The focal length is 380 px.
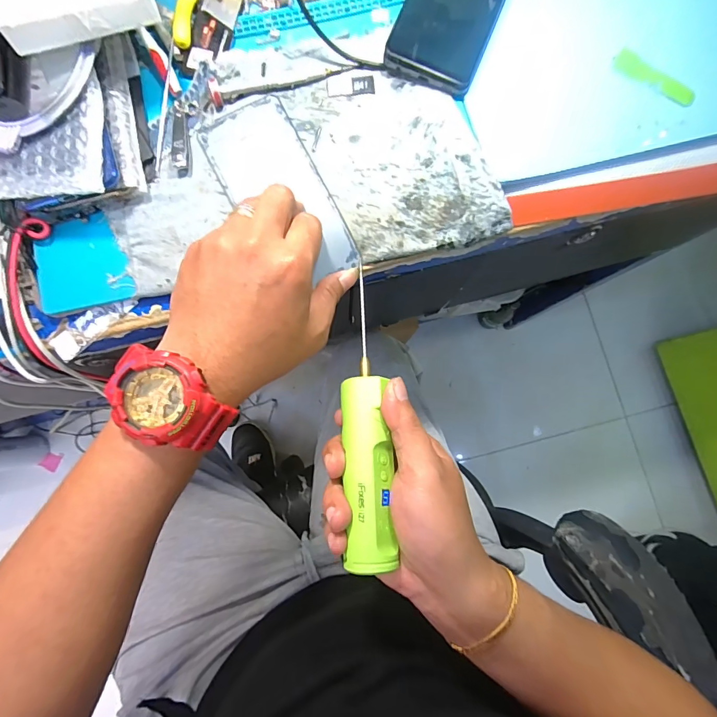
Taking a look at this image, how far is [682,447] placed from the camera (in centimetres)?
107.0

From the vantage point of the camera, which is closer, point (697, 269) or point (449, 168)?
point (449, 168)

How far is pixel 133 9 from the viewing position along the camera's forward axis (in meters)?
0.254

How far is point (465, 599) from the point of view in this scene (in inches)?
8.82

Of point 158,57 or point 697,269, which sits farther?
point 697,269

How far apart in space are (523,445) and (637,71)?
909 mm

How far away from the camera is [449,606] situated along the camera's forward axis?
228 millimetres

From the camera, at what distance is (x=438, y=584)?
22.5cm

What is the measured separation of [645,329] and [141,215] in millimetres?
1314

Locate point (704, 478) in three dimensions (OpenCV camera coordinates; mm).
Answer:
(938, 324, 1042)

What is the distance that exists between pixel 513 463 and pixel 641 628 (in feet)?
2.359

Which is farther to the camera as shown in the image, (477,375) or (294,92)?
(477,375)

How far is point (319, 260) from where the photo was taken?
0.965 ft

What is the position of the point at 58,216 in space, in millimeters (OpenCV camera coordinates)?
(-228, -108, 292)

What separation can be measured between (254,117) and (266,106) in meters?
0.013

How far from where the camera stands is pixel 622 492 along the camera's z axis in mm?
1079

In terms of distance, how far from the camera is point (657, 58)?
315 mm

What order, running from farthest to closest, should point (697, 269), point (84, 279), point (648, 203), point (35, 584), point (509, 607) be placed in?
point (697, 269)
point (648, 203)
point (84, 279)
point (509, 607)
point (35, 584)

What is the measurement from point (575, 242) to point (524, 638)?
33.6 cm

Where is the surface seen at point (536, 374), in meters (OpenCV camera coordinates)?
(0.501, 0.046, 1.084)

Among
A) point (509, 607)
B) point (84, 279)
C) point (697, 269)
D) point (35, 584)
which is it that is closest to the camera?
point (35, 584)

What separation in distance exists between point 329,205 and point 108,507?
0.246m

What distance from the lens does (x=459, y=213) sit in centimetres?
29.5
